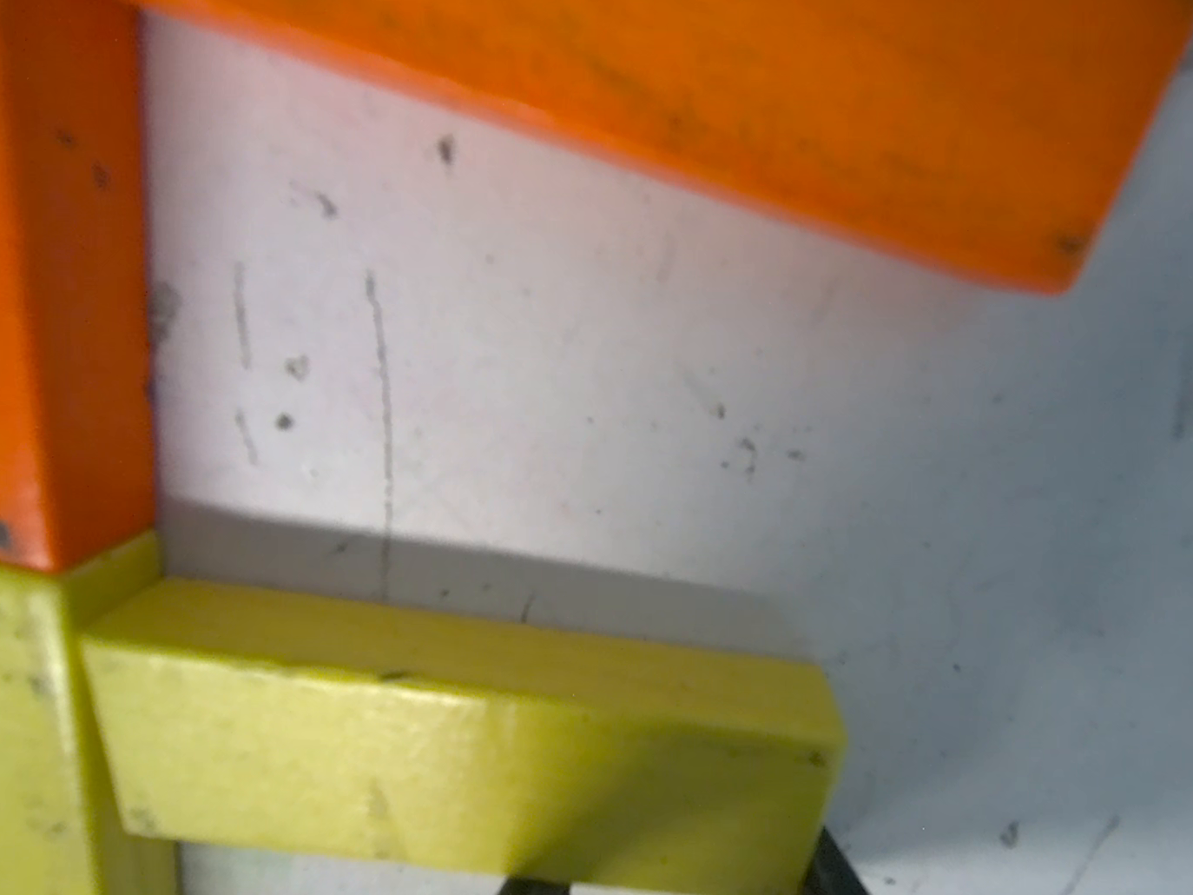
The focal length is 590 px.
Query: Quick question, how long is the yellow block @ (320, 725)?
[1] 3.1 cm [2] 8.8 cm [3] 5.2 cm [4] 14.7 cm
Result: [2]
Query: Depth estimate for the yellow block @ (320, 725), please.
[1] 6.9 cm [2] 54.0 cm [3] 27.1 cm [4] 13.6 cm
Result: [1]
